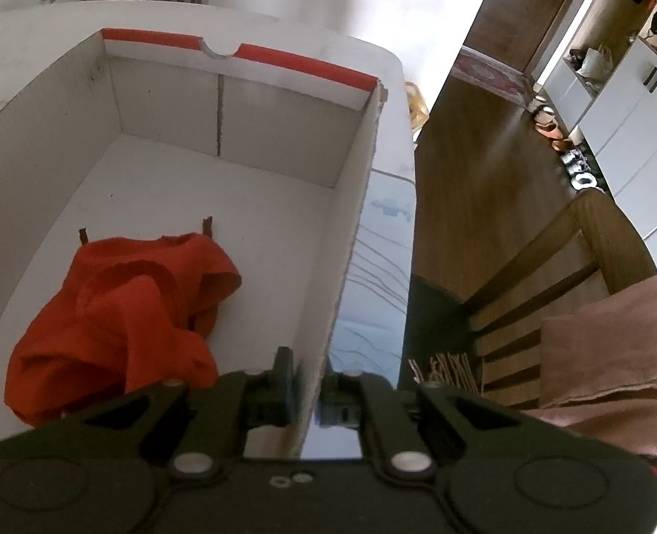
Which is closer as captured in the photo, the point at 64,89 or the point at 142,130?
the point at 64,89

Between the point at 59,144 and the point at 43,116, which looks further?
the point at 59,144

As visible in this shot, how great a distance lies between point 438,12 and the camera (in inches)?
36.74

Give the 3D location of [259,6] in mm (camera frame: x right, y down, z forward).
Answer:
(-213, -858, 983)

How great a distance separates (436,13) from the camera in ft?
3.07

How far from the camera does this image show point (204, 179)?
26.9 cm

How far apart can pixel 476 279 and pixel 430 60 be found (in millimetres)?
775

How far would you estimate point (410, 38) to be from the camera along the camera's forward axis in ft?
3.39

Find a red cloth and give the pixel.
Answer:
(128, 318)

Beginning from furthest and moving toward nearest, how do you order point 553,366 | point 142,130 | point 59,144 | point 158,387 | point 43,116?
point 553,366 > point 142,130 > point 59,144 > point 43,116 > point 158,387

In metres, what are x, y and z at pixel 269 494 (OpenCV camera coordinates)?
(-0.008, 0.035, 0.049)

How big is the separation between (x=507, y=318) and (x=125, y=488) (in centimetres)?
61.0

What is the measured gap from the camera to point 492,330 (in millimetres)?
587

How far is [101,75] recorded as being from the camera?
8.21 inches

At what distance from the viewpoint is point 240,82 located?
0.713 ft

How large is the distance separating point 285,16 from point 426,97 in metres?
0.58

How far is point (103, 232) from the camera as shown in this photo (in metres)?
0.23

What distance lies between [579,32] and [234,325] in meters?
3.01
